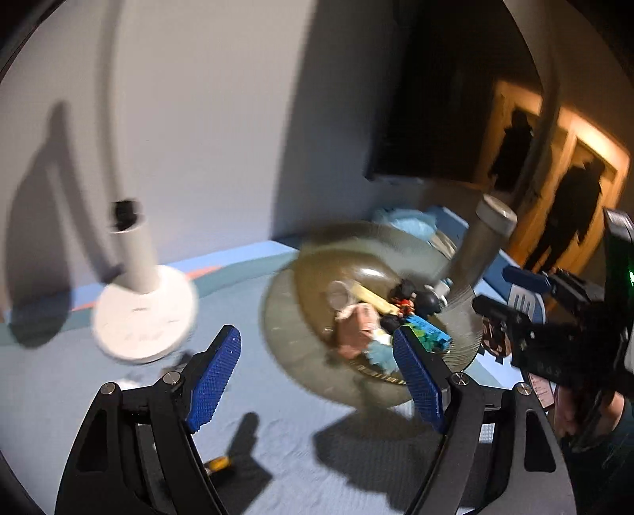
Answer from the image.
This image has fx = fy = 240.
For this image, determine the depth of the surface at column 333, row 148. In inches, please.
15.2 in
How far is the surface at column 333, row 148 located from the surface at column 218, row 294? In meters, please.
0.300 m
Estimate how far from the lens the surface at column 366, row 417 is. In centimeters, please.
22.8 cm
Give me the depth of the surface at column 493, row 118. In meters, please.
0.388 m
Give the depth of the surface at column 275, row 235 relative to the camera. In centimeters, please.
44.8 cm
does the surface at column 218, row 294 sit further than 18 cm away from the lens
Yes
